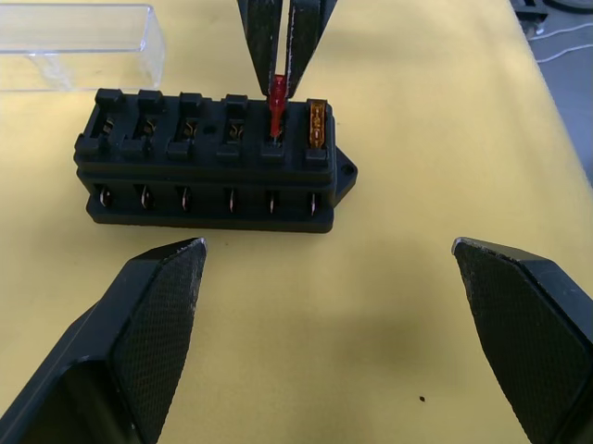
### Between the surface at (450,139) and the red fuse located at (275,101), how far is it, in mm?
94

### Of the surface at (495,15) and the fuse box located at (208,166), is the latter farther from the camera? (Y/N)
N

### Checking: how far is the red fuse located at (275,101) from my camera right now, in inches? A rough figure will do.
5

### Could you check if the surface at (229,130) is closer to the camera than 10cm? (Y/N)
N

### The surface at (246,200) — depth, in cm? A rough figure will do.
13

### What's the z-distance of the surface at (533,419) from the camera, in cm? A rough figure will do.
7

